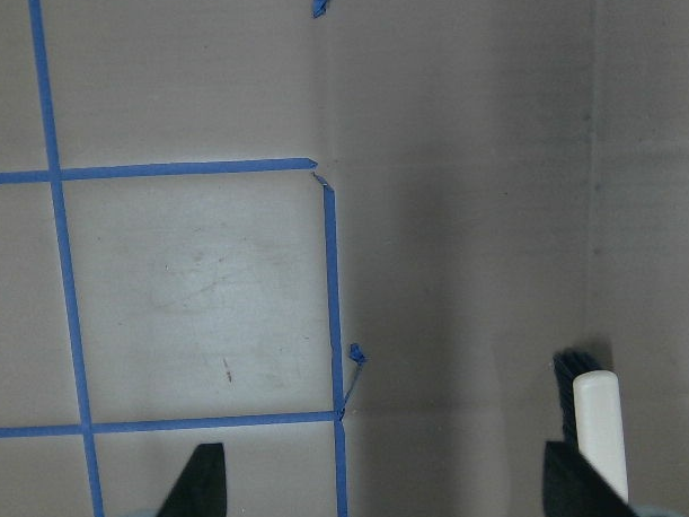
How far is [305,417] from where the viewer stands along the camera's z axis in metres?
0.491

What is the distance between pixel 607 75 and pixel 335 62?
0.233m

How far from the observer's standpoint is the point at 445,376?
1.608 ft

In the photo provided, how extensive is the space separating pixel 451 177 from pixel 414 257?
78mm

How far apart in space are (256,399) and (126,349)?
126 mm

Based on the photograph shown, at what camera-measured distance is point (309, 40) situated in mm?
440

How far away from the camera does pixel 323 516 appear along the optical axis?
20.10 inches

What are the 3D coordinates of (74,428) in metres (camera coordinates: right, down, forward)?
(-0.249, 0.157, 0.491)

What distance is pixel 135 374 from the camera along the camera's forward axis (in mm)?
485

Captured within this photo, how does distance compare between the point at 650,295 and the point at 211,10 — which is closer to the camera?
the point at 211,10

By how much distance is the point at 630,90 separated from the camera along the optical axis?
452 millimetres

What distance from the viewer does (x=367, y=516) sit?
512mm

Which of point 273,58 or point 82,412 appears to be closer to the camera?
point 273,58

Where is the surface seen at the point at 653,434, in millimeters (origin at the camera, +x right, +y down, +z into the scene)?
(300, 170, 504)

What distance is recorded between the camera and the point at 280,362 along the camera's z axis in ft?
1.590

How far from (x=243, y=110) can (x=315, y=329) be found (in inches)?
7.92

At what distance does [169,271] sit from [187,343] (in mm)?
68

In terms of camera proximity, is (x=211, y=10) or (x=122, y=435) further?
(x=122, y=435)

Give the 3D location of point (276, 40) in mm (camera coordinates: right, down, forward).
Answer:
(-56, -181, 439)

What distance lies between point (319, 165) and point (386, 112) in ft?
0.238

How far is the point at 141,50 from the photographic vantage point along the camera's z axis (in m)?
0.439
